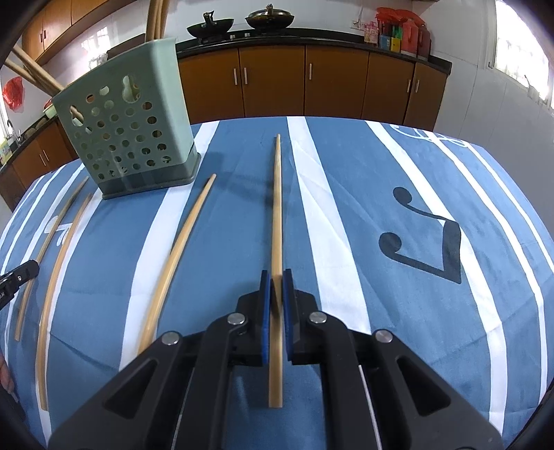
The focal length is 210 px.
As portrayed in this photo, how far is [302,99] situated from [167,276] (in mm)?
1331

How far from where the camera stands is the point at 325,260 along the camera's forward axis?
0.14 metres

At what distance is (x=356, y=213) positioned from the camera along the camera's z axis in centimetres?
16.7

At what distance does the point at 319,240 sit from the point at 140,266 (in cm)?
13.7

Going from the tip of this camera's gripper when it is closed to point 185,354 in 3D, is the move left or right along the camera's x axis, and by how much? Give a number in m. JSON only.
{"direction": "left", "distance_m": 0.034}

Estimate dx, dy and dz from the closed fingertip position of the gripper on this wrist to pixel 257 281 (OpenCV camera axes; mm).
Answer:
(-13, -1, 1)

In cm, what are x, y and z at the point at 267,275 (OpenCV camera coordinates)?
(-0.5, 2.7, 11.4)

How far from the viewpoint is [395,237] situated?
0.15 metres

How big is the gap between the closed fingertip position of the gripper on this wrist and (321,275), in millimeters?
29

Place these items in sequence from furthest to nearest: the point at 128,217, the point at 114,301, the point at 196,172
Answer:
1. the point at 196,172
2. the point at 128,217
3. the point at 114,301

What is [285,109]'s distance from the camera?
1.20 meters

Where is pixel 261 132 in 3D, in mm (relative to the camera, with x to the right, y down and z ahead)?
(-19, -123, 263)

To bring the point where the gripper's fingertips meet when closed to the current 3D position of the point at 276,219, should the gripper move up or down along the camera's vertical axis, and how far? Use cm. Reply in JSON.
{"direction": "up", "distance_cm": 4.1}

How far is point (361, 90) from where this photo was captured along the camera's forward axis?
1.10m

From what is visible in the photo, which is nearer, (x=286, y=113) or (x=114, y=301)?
(x=114, y=301)

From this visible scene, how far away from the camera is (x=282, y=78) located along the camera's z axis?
1030 mm

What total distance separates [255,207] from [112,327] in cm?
14.8

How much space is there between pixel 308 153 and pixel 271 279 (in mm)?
156

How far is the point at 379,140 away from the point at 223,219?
0.782ft

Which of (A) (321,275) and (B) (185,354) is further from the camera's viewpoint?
(A) (321,275)

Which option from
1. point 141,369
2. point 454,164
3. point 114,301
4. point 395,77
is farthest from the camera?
point 395,77

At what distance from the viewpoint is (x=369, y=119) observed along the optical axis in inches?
50.07

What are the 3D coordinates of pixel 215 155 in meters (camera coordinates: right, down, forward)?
(-0.069, -0.081, 0.230)

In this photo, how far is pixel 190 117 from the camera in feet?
3.76

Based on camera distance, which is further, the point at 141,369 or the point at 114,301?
the point at 114,301

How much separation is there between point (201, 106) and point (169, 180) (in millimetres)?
1191

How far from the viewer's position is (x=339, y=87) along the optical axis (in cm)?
109.3
